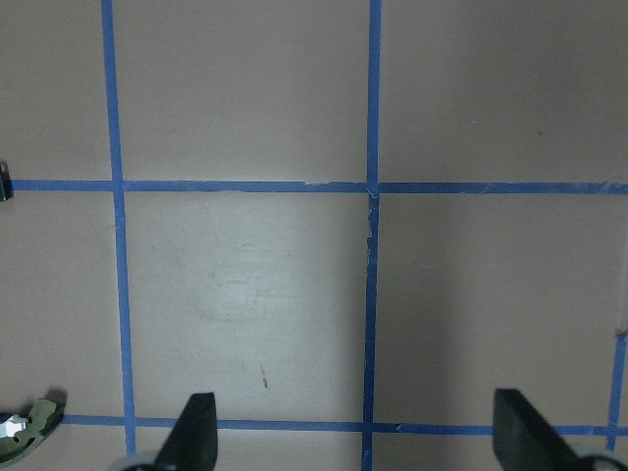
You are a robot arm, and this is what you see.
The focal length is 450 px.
| the spot at pixel column 249, row 240 range from camera | 0.435 m |
| estimated depth of the spot at pixel column 365, row 179 | 0.423 m |
| the spot at pixel column 365, row 179 ↔ the spot at pixel column 2, row 162 distance | 0.345 m |
| lens-to-spot at pixel column 188, row 384 distance | 0.458 m |
